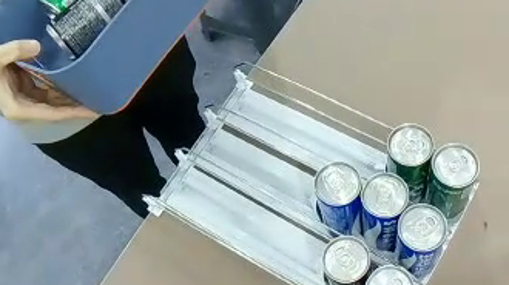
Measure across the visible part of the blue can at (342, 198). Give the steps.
Actual size ≈ 4.6 cm
Edge pixels: (316, 198), (360, 198)
Size in the image = 360 - 316 = 44 px
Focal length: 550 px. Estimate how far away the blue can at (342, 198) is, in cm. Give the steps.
Distance from the camera = focal length · actual size / size in the image = 550 · 4.6 / 44 = 57.5 cm
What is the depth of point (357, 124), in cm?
76.7
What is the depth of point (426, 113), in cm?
75.5
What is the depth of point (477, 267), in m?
0.666
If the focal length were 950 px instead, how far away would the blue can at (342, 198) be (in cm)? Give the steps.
Distance from the camera = focal length · actual size / size in the image = 950 · 4.6 / 44 = 99.3 cm
